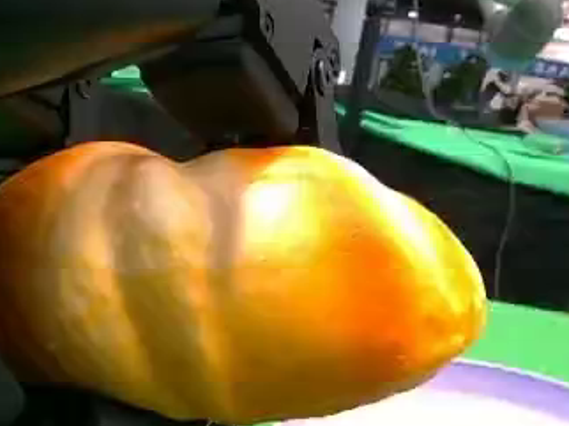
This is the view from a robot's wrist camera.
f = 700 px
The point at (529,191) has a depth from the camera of 0.966 m.
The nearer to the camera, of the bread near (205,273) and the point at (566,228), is the bread near (205,273).
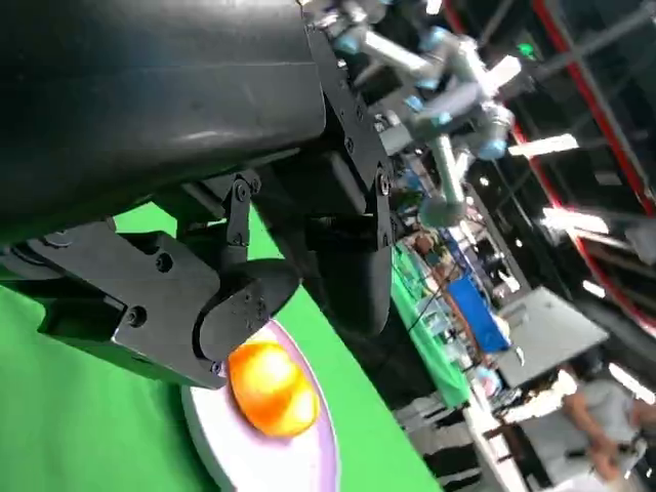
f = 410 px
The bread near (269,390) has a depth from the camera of 0.315 m.
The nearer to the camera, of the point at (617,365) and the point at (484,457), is the point at (484,457).
